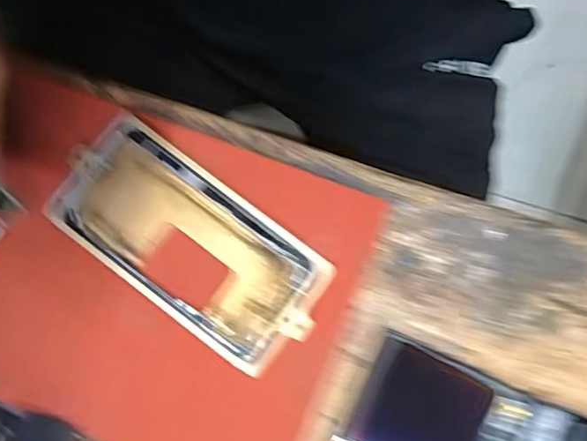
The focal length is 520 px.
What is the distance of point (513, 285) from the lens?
33.6cm

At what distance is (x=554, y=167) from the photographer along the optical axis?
1.053m

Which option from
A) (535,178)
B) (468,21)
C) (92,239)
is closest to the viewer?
(92,239)

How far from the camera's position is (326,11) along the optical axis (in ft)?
1.564

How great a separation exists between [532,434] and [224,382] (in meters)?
0.190

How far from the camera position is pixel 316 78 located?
0.489 metres

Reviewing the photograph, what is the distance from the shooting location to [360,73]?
48.4cm

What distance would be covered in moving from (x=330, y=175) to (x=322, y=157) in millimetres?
14

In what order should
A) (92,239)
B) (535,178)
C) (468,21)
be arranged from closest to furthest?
(92,239)
(468,21)
(535,178)

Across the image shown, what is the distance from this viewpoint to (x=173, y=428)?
12.96 inches

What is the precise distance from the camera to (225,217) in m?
0.335

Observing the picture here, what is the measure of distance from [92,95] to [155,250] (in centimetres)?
11.3

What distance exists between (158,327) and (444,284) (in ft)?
0.612

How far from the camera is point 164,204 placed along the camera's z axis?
0.333m

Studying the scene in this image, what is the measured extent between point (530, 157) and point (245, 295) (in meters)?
0.925

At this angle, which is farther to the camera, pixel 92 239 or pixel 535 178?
pixel 535 178

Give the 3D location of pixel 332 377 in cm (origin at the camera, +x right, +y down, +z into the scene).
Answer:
(2.5, 10.0, 33.2)

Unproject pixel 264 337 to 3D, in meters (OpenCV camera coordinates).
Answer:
(-0.018, 0.072, 0.324)

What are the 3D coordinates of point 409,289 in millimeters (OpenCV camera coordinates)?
(74, 44, 336)

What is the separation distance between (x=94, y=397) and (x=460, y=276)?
24.6 centimetres

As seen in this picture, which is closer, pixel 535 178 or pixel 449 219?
pixel 449 219

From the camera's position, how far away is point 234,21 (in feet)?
1.543

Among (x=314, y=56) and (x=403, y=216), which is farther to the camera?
(x=314, y=56)
